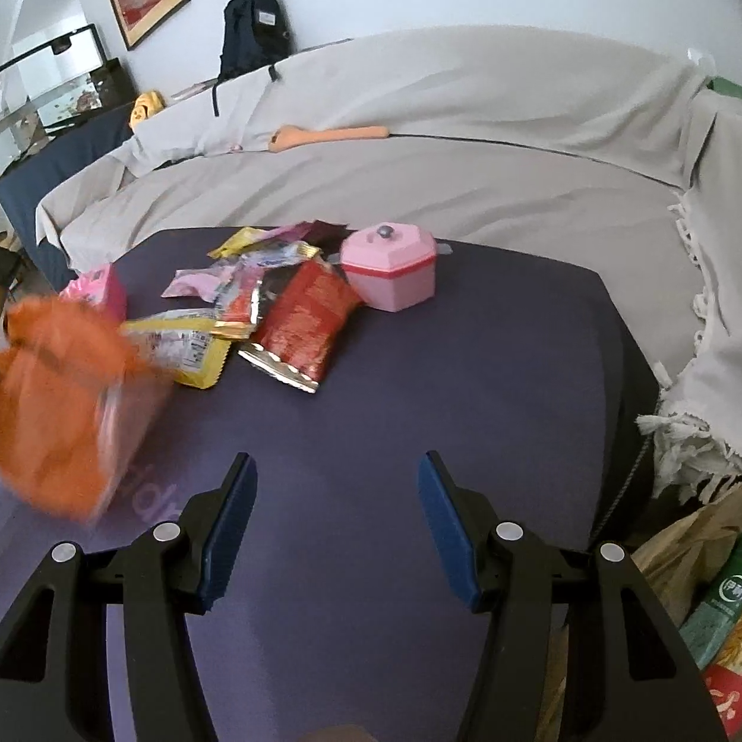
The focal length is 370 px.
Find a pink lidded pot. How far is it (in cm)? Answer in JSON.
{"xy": [391, 266], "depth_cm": 21.4}
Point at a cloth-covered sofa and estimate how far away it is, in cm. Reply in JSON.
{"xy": [395, 166], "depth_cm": 53.6}
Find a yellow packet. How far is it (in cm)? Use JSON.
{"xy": [184, 340], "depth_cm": 23.8}
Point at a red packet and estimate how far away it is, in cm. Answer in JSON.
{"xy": [306, 321], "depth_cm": 20.8}
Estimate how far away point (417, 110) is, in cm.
67.4
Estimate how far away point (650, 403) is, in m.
0.192
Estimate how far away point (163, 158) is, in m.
1.407
